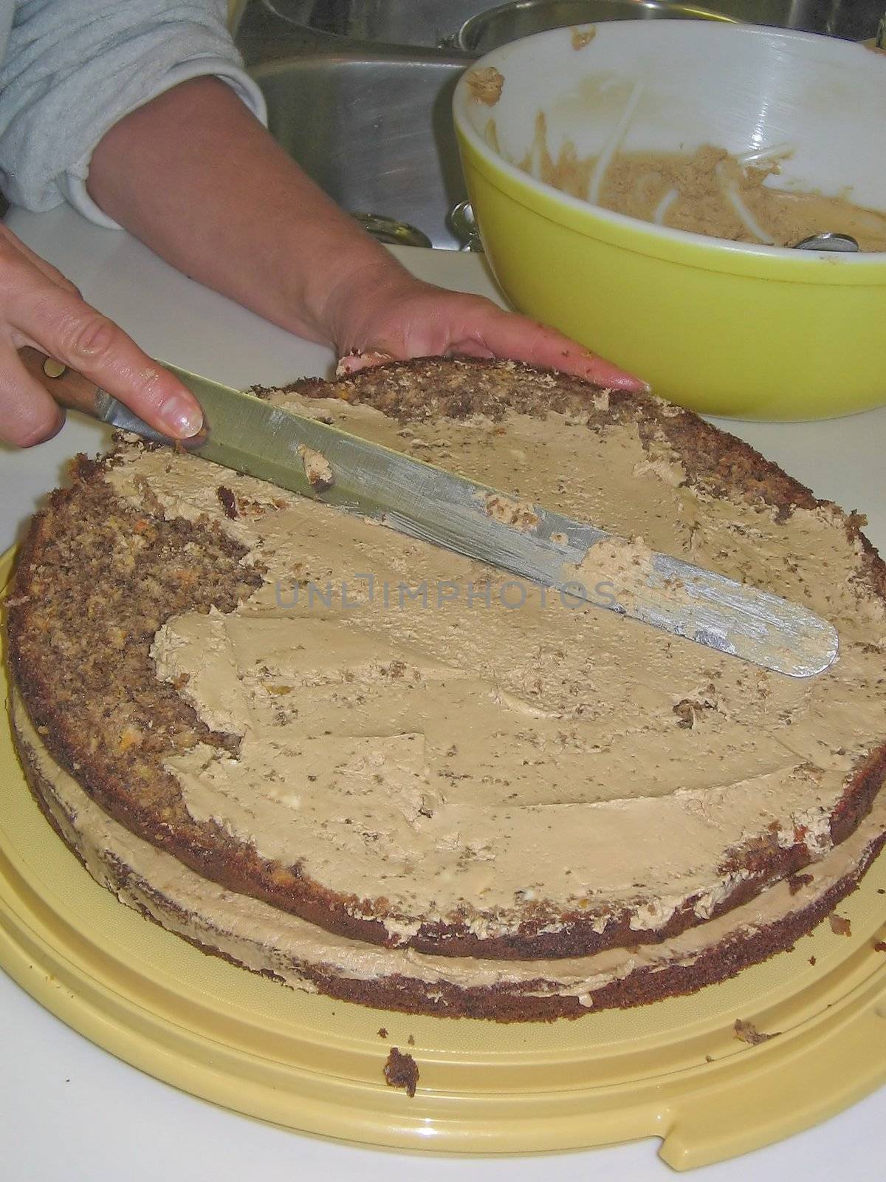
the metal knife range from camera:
50.6 centimetres
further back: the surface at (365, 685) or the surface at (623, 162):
the surface at (623, 162)
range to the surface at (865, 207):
66.3 centimetres
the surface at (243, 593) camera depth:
49.5 centimetres
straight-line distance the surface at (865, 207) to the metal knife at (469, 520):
26.0 centimetres
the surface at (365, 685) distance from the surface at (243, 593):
4.9 centimetres
